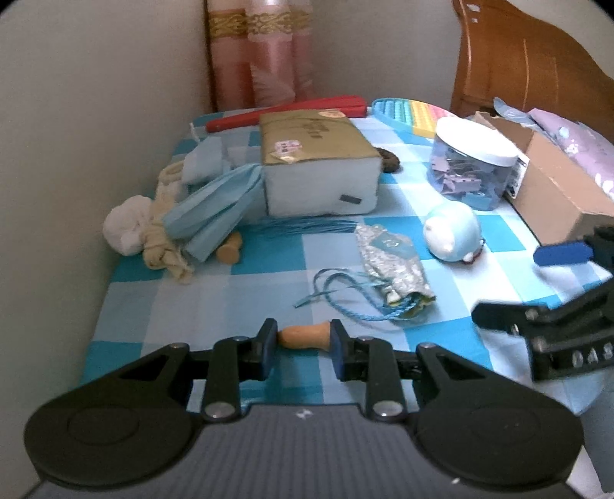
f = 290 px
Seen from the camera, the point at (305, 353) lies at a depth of 161 mm.
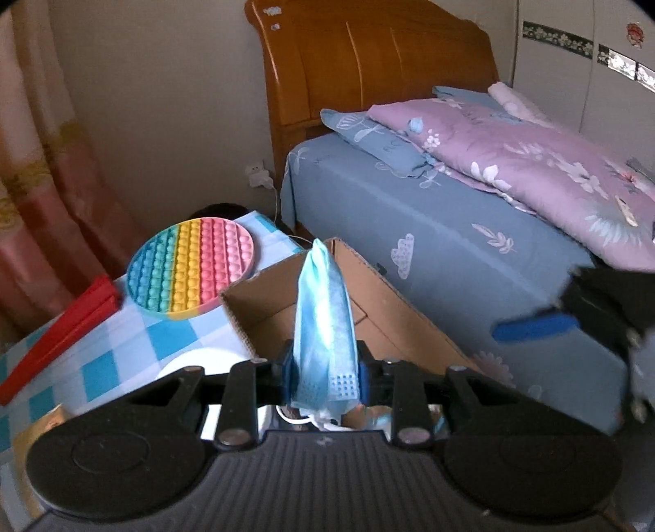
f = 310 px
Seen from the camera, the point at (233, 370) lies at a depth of 93 mm.
